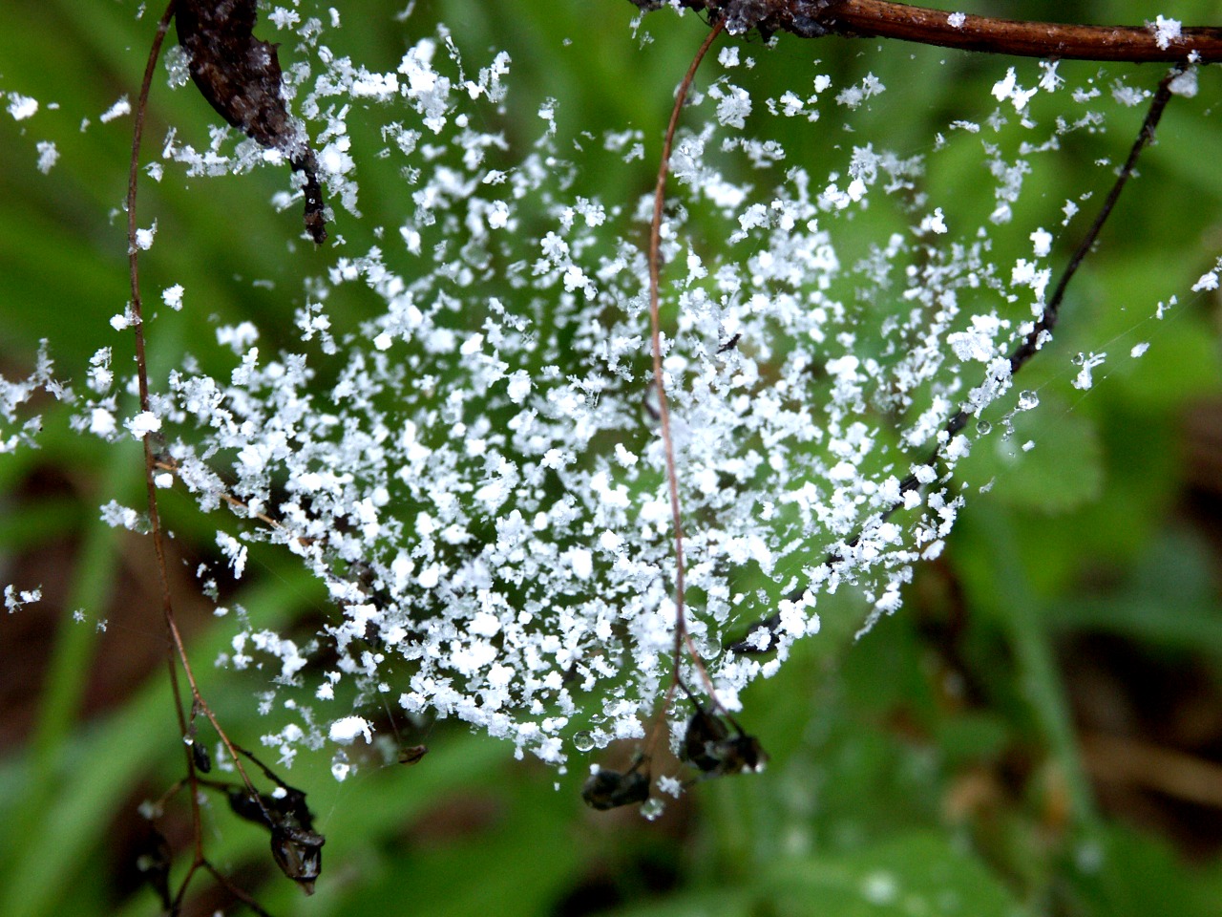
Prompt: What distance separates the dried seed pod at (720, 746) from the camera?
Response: 12.8 cm

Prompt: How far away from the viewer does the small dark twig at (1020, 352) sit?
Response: 14.3 cm

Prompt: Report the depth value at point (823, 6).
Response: 12.0 cm

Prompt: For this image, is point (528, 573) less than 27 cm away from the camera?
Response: Yes

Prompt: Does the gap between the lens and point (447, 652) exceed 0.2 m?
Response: No

